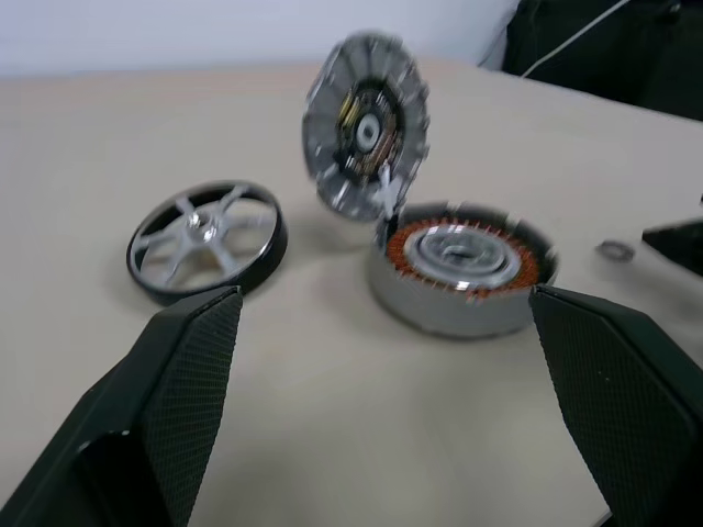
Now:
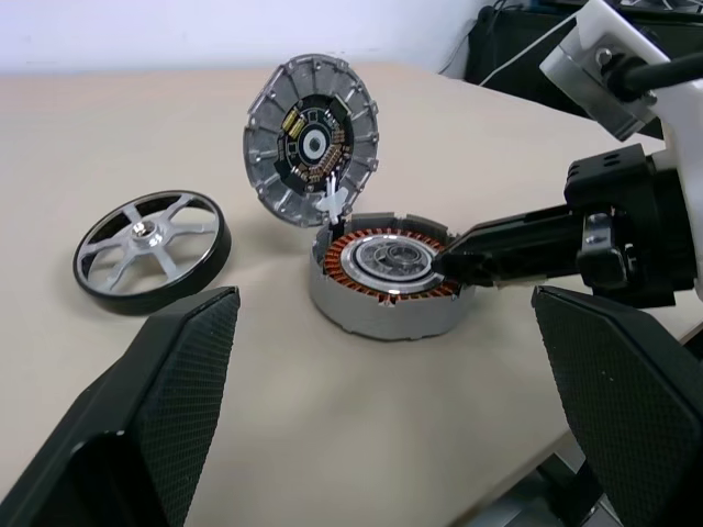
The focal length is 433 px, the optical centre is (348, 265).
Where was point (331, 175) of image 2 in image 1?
[384, 164]
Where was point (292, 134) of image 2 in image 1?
[348, 121]
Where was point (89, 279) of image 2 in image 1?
[142, 274]
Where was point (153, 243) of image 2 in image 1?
[208, 236]
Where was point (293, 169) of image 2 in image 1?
[349, 159]
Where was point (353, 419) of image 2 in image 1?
[427, 423]
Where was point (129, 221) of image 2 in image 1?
[181, 212]
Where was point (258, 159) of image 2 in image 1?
[318, 149]
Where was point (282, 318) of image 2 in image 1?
[342, 314]
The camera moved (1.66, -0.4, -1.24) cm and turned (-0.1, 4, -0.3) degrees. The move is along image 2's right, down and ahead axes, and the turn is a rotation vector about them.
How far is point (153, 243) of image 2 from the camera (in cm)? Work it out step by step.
In image 1: (208, 236)
Lens distortion: small
With the camera's turn undone = (208, 236) rotated by (0.1, -4, 0.3) degrees = (174, 234)
Shift in x = 174 - 153 = 21 px
Pixels from centre = 174 - 348 = -174 px
Depth = (focal length * move right - pixels from centre * move ahead) / shift = (433 * 1.66 - (-174) * (-1.24)) / 21 = (718.78 - 215.76) / 21 = 503.02 / 21 = 24.0 cm
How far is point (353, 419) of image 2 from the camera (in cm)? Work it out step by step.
In image 1: (427, 423)
Lens distortion: small
With the camera's turn undone = (427, 423) rotated by (0.1, -4, 0.3) degrees = (395, 421)
Shift in x = 395 - 353 = 42 px
Pixels from centre = 395 - 348 = 47 px
Depth = (focal length * move right - pixels from centre * move ahead) / shift = (433 * 1.66 - 47 * (-1.24)) / 42 = (718.78 - (-58.28)) / 42 = 777.06 / 42 = 18.5 cm
